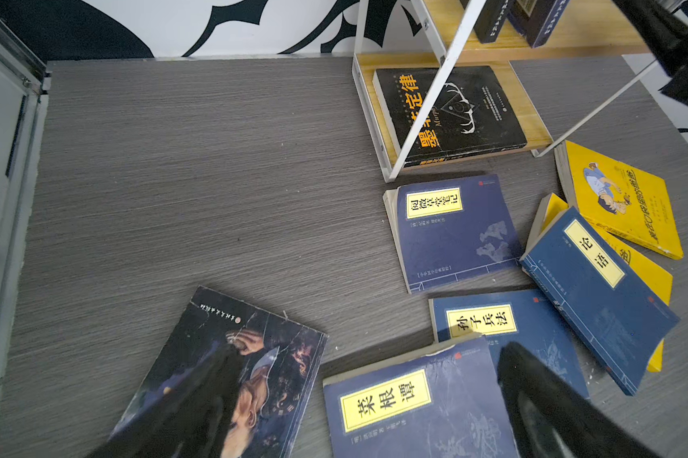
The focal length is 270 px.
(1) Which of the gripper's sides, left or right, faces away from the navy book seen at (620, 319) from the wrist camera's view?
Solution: left
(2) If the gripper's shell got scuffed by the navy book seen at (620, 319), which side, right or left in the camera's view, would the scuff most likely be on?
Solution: right
